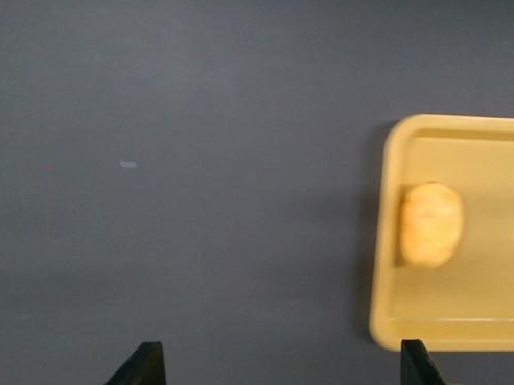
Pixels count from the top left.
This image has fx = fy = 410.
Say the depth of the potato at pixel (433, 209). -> Close to 400 mm.
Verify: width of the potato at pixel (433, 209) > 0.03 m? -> yep
